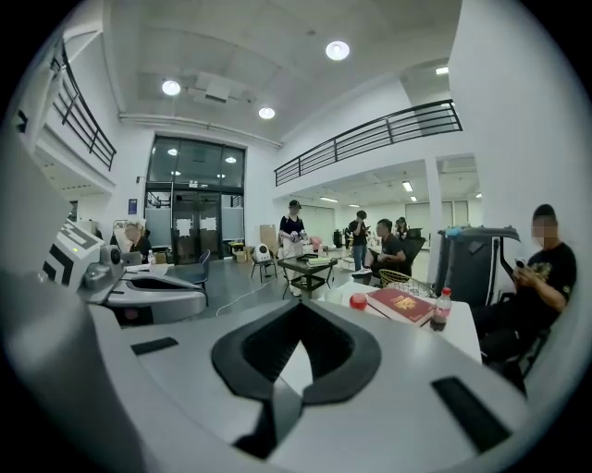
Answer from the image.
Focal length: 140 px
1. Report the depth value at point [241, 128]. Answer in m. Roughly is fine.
4.5 m
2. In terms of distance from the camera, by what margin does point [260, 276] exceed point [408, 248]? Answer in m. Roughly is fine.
1.2 m
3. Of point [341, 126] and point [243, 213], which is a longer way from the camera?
point [243, 213]
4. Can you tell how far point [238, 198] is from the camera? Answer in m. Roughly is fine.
5.3 m
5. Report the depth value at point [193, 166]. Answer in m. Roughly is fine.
4.1 m
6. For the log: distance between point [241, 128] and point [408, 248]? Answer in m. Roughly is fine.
6.4 m
